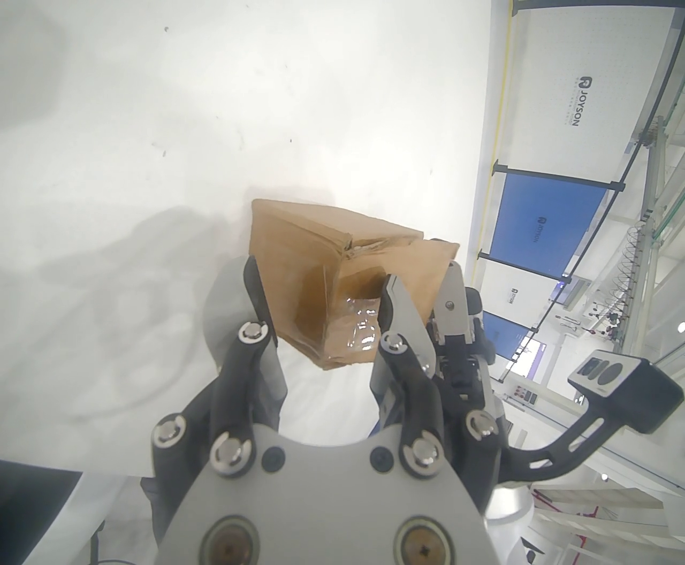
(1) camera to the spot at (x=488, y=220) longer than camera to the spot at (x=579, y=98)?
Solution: yep
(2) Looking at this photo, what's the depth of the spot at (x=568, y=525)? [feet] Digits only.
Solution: 14
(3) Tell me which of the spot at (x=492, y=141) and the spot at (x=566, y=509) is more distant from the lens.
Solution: spot at (x=566, y=509)
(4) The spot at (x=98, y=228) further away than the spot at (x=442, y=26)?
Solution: nope
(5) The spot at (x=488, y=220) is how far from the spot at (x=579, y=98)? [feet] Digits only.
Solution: 5
